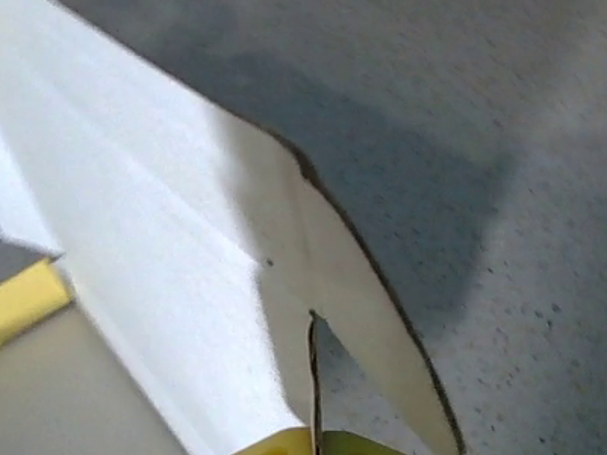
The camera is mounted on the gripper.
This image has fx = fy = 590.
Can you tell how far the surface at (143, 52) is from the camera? About 50.6 centimeters.
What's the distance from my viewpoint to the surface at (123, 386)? Around 26.7 centimeters.
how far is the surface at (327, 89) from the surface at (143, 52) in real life About 18.0 centimeters, straight-line.
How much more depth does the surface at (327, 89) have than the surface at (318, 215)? The gap is 35.7 centimeters.
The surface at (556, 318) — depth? The surface at (556, 318) sits about 28.4 centimeters away.
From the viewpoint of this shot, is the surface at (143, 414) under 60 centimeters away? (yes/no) Yes
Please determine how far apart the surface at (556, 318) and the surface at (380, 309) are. I get 25.0 centimeters.
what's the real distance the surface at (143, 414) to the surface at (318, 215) It comes to 21.6 centimeters.
